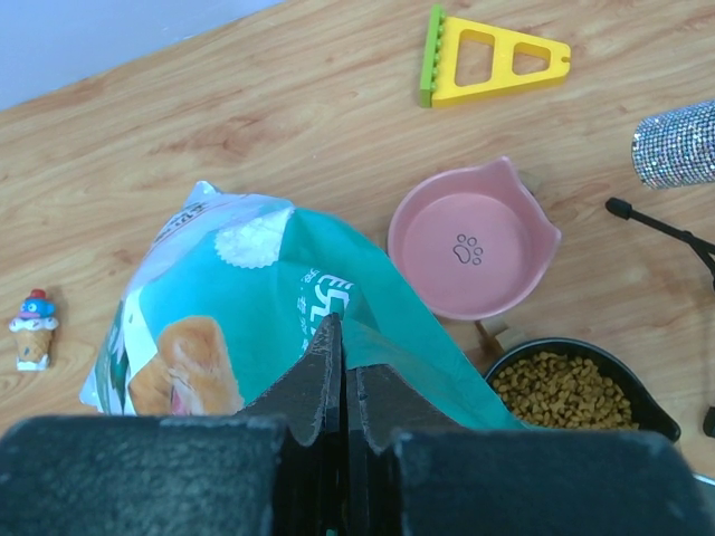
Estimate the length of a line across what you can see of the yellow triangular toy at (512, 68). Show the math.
Actual span ≈ 13.2 cm
Edge pixels: (425, 55), (565, 76)
Apparent span = √((565 − 425)² + (76 − 55)²) = 142 px
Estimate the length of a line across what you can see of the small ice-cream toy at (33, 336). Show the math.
Actual span ≈ 7.9 cm
Edge pixels: (33, 289), (33, 370)
Apparent span = 370 − 289 = 81 px
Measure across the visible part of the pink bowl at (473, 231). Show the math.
Actual span ≈ 12.5 cm
Edge pixels: (428, 179), (516, 303)
Apparent span = √((516 − 428)² + (303 − 179)²) = 152 px
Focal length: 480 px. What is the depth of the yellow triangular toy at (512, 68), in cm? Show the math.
Distance from the camera = focal length × actual span ÷ apparent span = 480 × 13.2 ÷ 142 = 44.6 cm
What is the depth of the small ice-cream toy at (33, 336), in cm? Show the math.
Distance from the camera = focal length × actual span ÷ apparent span = 480 × 7.9 ÷ 81 = 46.8 cm
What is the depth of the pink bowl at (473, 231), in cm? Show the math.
Distance from the camera = focal length × actual span ÷ apparent span = 480 × 12.5 ÷ 152 = 39.5 cm
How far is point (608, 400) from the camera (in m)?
0.353
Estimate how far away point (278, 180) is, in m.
0.489
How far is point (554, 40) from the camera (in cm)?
47.2
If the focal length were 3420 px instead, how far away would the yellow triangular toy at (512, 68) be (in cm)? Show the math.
Distance from the camera = focal length × actual span ÷ apparent span = 3420 × 13.2 ÷ 142 = 317.9 cm
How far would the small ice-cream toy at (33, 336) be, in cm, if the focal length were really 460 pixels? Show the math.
Distance from the camera = focal length × actual span ÷ apparent span = 460 × 7.9 ÷ 81 = 44.9 cm
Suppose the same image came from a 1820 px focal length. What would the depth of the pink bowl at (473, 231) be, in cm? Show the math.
Distance from the camera = focal length × actual span ÷ apparent span = 1820 × 12.5 ÷ 152 = 149.7 cm
